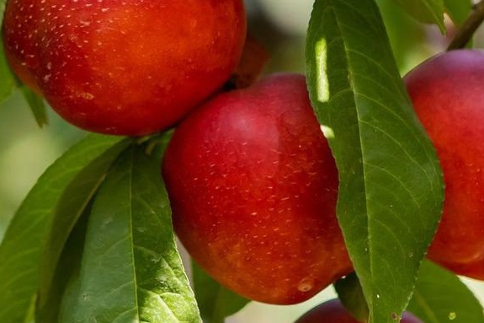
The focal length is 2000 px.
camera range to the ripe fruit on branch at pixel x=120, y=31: 22.4 in.
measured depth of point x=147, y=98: 22.8 in.
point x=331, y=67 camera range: 22.0 in.
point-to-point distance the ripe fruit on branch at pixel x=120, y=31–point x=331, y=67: 2.4 in.
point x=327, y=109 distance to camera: 21.6 in.
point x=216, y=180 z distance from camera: 22.6 in.
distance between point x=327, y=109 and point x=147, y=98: 2.3 in.
